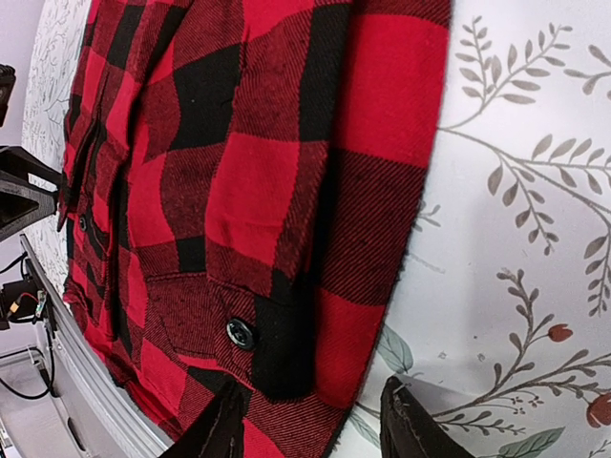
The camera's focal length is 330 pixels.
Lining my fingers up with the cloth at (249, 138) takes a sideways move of 1.8 cm to the left.
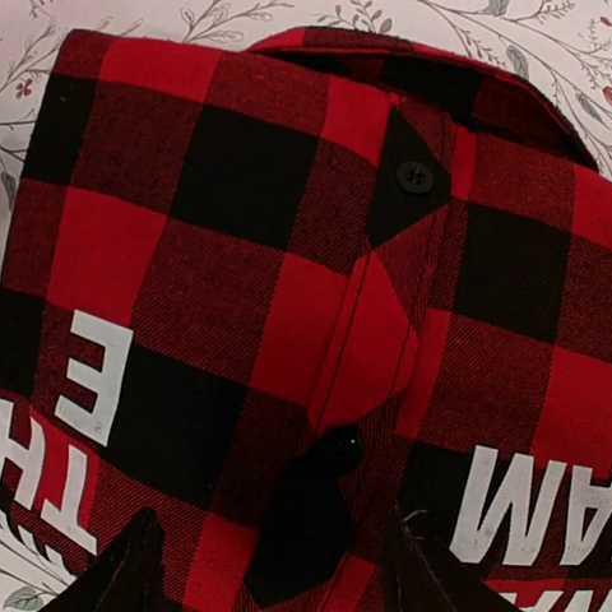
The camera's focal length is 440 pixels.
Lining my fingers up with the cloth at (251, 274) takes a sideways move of 0.5 cm to the left.
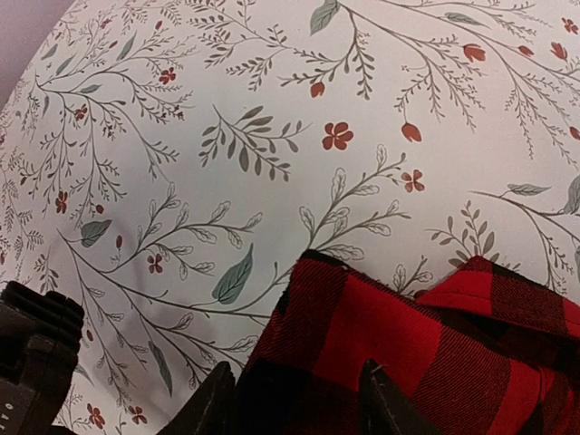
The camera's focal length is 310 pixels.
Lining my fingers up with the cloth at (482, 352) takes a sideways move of 7.6 cm to the right.
